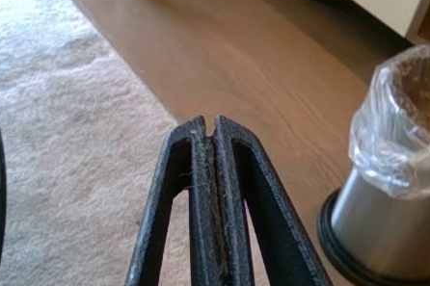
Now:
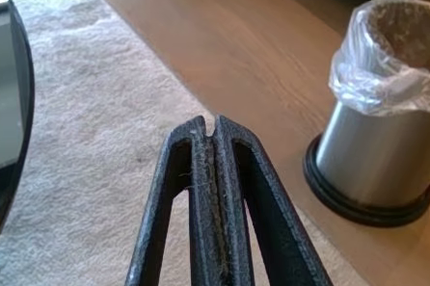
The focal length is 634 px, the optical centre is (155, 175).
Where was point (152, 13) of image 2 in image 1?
[153, 50]
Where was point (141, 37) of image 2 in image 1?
[141, 77]
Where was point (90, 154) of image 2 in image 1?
[84, 216]
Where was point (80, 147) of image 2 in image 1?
[73, 208]
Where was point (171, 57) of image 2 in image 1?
[173, 100]
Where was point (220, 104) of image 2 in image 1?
hidden
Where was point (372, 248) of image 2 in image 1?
out of view
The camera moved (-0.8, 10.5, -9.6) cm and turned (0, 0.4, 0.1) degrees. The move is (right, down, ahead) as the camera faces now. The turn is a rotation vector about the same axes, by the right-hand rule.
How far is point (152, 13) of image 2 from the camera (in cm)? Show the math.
Same point in image 1: (153, 50)
Lens distortion: small
With the camera's turn undone = (153, 50) rotated by (0, -0.4, -0.1) degrees = (148, 50)
Disparity in y = 50 - 13 = 37 px
Pixels from centre = 50 - 175 = -125 px
Depth = (focal length · move down - pixels from centre · move ahead) / disparity = (634 · 10.5 - (-125) · (-9.6)) / 37 = (6657 - 1200) / 37 = 5457 / 37 = 147.5 cm
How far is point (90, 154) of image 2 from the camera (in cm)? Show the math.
Same point in image 1: (84, 216)
Lens distortion: small
With the camera's turn undone = (84, 216) rotated by (0, -0.4, -0.1) degrees = (80, 216)
Disparity in y = 216 - 154 = 62 px
Pixels from centre = 216 - 175 = 41 px
Depth = (focal length · move down - pixels from centre · move ahead) / disparity = (634 · 10.5 - 41 · (-9.6)) / 62 = (6657 - (-393.6)) / 62 = 7050.6 / 62 = 113.7 cm
